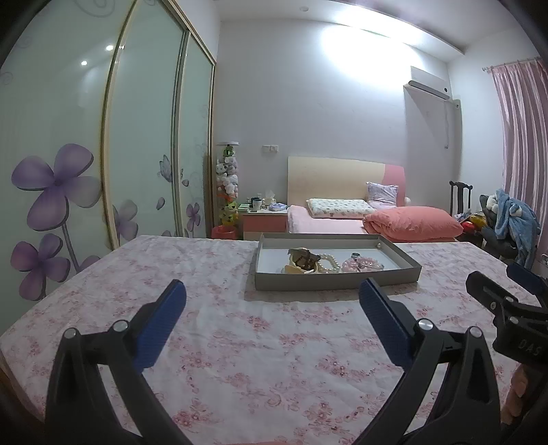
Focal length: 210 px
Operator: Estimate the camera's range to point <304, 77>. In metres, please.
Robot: Approx. 2.026 m
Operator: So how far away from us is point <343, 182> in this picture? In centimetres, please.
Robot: Approx. 225.4 cm
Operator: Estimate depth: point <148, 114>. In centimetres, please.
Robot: Approx. 102.4 cm
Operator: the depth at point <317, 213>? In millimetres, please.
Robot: Approx. 1919 mm
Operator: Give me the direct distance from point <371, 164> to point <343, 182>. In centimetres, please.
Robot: Approx. 41.9 cm
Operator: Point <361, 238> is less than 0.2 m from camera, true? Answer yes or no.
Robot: No
